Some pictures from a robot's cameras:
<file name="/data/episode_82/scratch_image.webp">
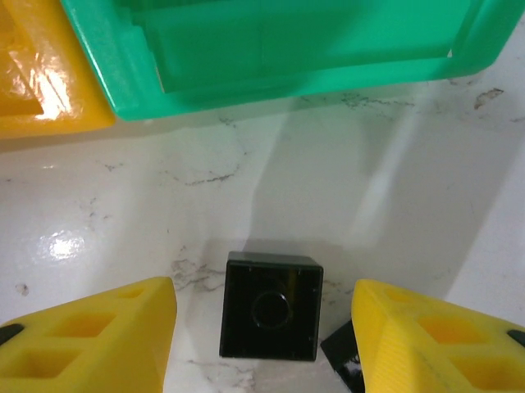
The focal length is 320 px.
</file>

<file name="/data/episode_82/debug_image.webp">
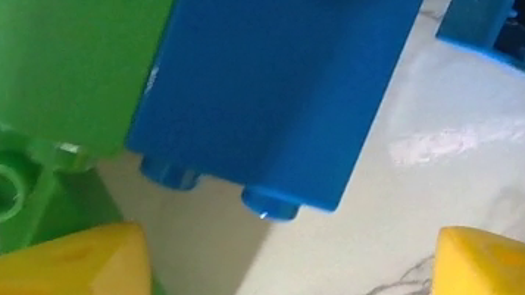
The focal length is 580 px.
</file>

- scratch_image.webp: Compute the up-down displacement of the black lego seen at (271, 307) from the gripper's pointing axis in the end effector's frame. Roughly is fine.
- down by 1 cm
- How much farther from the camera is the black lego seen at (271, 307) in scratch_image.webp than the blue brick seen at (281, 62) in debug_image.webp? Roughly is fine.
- 3 cm
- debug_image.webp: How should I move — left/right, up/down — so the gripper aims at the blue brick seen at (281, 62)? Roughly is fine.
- left by 0 cm, then up by 4 cm
